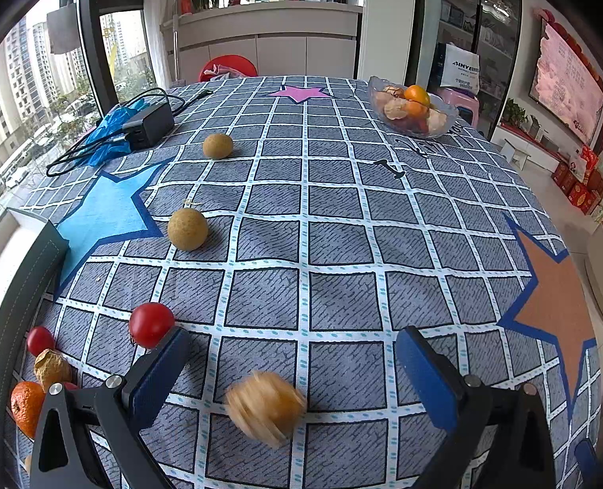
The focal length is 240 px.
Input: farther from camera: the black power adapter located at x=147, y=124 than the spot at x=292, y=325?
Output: yes
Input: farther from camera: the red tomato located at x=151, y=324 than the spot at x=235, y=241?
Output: no
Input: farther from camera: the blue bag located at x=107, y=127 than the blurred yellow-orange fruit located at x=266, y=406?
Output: yes
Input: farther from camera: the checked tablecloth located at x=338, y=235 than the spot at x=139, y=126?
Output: no
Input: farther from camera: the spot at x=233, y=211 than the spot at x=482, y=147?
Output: no
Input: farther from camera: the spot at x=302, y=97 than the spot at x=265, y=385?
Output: yes
